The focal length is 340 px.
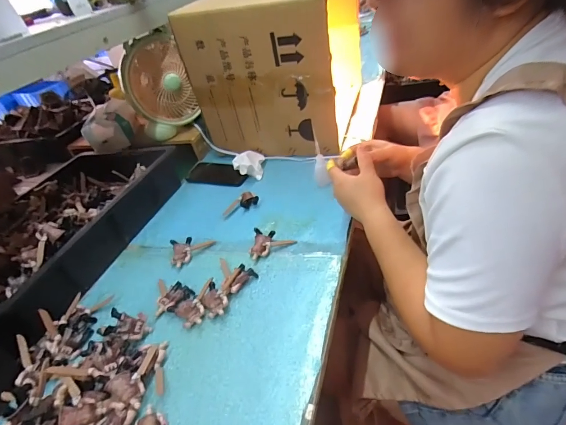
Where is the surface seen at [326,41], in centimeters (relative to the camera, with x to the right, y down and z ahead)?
(7.9, -31.1, 61.7)

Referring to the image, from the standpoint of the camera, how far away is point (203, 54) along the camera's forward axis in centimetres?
70.6

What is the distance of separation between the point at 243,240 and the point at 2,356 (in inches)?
14.27

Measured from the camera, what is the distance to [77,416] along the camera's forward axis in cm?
40.0

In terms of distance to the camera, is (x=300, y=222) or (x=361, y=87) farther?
(x=361, y=87)

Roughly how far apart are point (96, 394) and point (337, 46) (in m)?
0.991

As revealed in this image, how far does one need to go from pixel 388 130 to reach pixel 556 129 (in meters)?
0.859

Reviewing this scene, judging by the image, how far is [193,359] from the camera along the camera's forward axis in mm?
464

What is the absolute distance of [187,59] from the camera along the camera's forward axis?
72.5 centimetres

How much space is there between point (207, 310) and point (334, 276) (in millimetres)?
195

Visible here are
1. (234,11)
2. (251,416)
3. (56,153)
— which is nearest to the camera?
(251,416)

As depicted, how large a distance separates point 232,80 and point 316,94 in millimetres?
179

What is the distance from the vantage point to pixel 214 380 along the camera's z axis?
43.2 cm

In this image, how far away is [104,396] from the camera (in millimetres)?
437

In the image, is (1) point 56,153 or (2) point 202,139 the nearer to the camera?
(2) point 202,139

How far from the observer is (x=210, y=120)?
0.813 metres

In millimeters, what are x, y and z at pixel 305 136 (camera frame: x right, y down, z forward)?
(51, -168, 757)

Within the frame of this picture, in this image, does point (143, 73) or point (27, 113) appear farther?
point (27, 113)

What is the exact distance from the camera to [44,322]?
0.500 m

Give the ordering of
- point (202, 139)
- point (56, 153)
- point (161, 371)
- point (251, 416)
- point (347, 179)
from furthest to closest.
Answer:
point (56, 153) > point (202, 139) > point (347, 179) > point (161, 371) > point (251, 416)

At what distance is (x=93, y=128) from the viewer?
2.944ft

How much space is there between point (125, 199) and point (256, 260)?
0.291 m

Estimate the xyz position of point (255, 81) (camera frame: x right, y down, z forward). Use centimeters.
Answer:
(-5.6, -26.9, 70.6)
